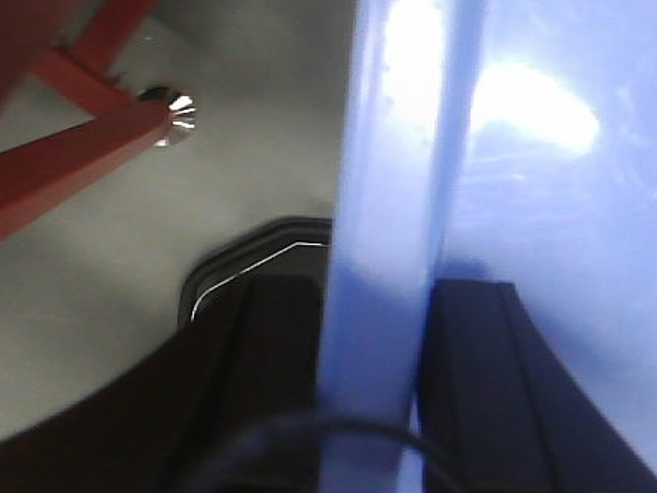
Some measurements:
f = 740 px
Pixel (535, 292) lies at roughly 137 millimeters from the camera.
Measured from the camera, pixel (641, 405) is 145 millimeters away.
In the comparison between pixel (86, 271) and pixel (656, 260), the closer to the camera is pixel (656, 260).
